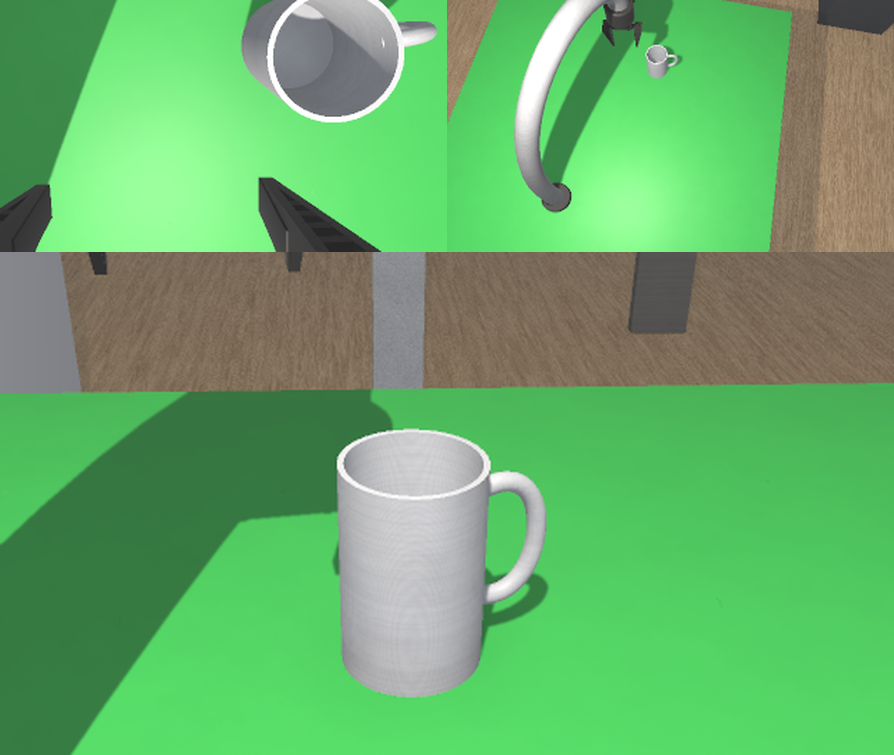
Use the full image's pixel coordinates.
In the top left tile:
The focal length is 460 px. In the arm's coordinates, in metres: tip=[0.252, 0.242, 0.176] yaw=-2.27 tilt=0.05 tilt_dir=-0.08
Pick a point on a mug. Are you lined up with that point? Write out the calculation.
Mug: at (329, 52)
Going straight down, the gripper lands at: (171, 91)
Gap right in the image ≈ 0.118 m
Gap up in the image ≈ 0.027 m
Image right, in the arm's axes = (cos(yaw), sin(yaw)) = (cos(-2.27), sin(-2.27)) = (-0.644, -0.765)
Image up, in the arm's axes = (-sin(yaw), cos(yaw)) = (0.765, -0.644)
Move = gap right × image right + gap up × image up = 0.118 × (-0.644, -0.765) + 0.027 × (0.765, -0.644) = (-0.055, -0.108) m
New position = tip + move = (0.252, 0.242) + (-0.055, -0.108) = (0.197, 0.134) m
Length of the move = √((-0.055)² + (-0.108)²) = 0.121 m
Lined up (within 0.02 m)? 0.121 ≥ 0.02, so no
